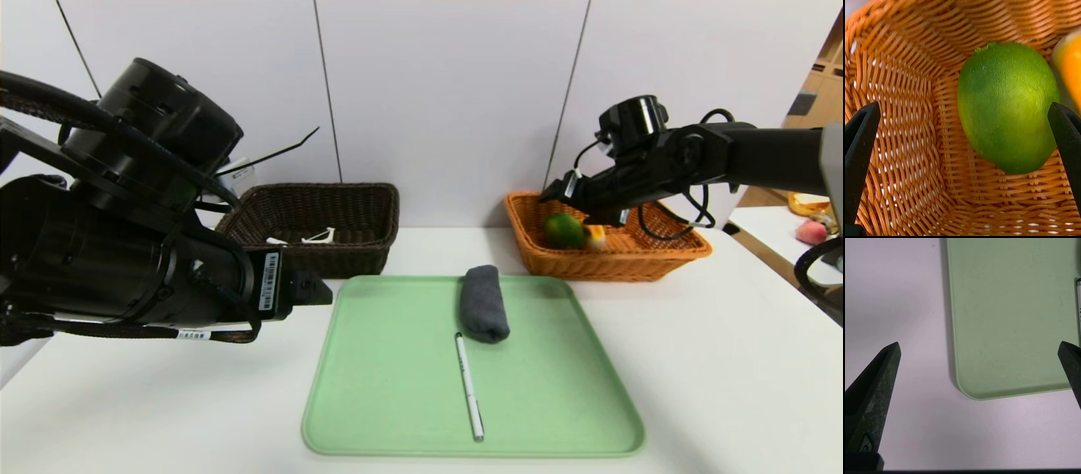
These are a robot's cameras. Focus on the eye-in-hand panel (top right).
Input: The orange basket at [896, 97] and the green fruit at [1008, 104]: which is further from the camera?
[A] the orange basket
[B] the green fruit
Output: A
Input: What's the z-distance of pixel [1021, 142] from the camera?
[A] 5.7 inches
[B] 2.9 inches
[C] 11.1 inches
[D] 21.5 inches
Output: A
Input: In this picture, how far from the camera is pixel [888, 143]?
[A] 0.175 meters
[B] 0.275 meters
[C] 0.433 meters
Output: A
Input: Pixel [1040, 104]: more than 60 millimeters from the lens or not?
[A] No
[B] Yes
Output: B
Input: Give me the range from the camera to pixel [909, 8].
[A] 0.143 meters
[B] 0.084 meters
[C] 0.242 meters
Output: A
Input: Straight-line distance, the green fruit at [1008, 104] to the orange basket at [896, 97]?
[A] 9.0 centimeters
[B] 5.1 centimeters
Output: A
